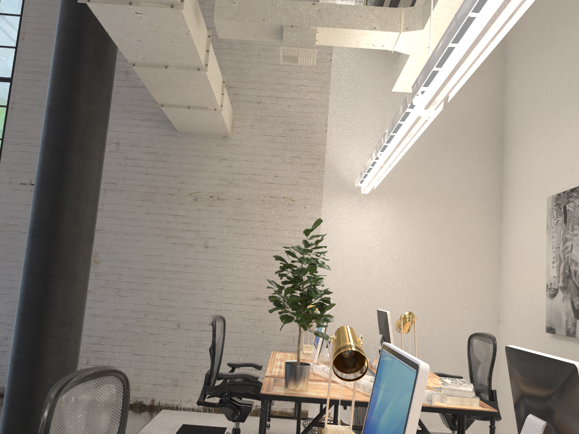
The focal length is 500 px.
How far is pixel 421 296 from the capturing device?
5.41 meters

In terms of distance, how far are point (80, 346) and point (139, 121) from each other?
2612 mm

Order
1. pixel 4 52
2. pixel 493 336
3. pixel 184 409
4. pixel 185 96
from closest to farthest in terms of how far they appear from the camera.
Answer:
pixel 493 336, pixel 185 96, pixel 184 409, pixel 4 52

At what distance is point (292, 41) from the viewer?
132 inches

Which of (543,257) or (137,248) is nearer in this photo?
(543,257)

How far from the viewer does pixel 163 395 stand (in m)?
5.28

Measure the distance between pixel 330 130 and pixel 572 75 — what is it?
7.86 ft

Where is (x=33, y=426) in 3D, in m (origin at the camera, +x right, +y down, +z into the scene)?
(-1.99, 1.57, 3.89)

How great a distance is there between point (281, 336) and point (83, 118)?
289 centimetres

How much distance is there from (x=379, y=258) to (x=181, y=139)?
101 inches

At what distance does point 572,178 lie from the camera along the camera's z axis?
13.6 feet

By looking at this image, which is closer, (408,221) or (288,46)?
(288,46)

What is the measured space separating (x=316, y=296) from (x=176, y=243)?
9.23ft

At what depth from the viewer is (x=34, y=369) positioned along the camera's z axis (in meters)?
3.94

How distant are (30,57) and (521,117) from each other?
5475 mm

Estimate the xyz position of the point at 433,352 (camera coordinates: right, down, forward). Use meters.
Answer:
(1.53, 1.37, 5.34)

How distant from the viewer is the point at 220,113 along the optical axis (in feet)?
16.1

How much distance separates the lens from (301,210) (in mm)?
5531

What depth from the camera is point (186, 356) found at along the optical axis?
17.5 ft

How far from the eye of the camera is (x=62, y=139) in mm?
4168

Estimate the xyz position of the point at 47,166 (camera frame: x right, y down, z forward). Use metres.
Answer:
(-2.01, -0.48, 4.15)

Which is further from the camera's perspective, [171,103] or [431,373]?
[171,103]

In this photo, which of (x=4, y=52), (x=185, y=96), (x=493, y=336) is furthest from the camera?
(x=4, y=52)
